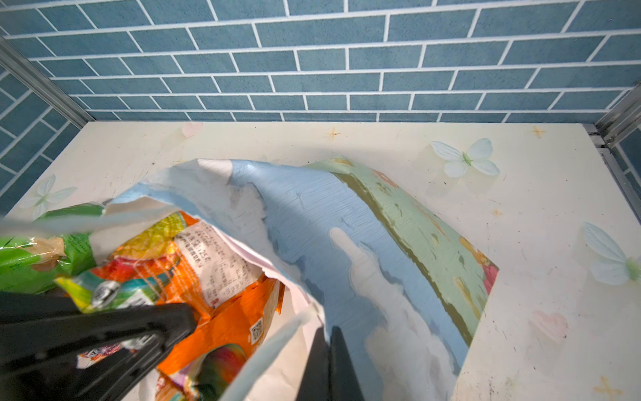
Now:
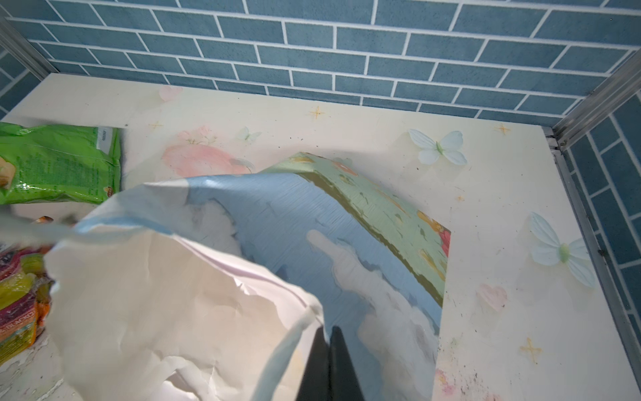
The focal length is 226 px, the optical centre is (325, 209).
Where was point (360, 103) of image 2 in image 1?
[376, 120]
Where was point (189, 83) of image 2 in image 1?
[208, 117]
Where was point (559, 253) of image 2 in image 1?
[626, 269]
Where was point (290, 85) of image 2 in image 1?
[305, 109]
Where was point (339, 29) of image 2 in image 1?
[351, 50]
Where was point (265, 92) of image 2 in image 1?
[281, 119]
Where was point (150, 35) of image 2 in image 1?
[172, 78]
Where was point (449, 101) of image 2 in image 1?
[473, 108]
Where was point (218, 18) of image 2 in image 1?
[233, 55]
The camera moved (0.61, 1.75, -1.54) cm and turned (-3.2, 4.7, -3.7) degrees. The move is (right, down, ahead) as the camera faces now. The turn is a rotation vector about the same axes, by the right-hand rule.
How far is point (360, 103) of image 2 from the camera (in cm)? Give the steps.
Same point in image 1: (376, 120)
Lens distortion: small, but non-square pixels can throw off triangulation
Estimated depth ≈ 49.4 cm
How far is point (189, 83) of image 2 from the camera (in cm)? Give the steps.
Same point in image 1: (208, 117)
Lens distortion: small, but non-square pixels can throw off triangulation
Estimated depth ≈ 51.9 cm
